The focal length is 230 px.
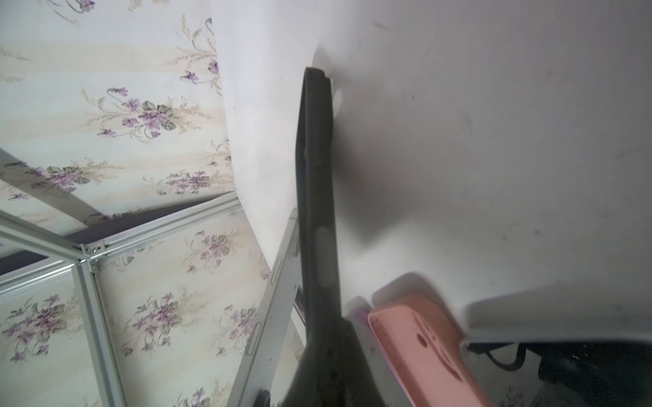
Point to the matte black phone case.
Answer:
(316, 158)

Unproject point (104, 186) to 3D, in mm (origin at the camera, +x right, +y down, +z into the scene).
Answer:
(-489, -33, 498)

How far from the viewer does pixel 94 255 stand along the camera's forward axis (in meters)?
0.550

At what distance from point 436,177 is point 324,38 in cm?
8.9

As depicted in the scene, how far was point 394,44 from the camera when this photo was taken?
8.7 centimetres

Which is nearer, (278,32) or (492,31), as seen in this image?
(492,31)

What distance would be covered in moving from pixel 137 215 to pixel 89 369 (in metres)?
0.334

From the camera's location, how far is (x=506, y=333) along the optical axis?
8.7 cm

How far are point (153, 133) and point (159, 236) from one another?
0.319m

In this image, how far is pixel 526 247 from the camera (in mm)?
72

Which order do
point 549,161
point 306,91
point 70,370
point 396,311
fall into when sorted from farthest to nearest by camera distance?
point 70,370 → point 396,311 → point 306,91 → point 549,161

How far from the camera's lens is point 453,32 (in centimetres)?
6.9

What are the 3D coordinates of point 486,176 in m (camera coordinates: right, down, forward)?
(0.052, -0.008, 0.075)

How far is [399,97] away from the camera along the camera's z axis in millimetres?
93

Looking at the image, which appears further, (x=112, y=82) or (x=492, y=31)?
(x=112, y=82)

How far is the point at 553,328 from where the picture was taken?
0.073 meters

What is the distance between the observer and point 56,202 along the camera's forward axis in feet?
1.572

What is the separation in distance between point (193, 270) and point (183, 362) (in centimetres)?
20.2
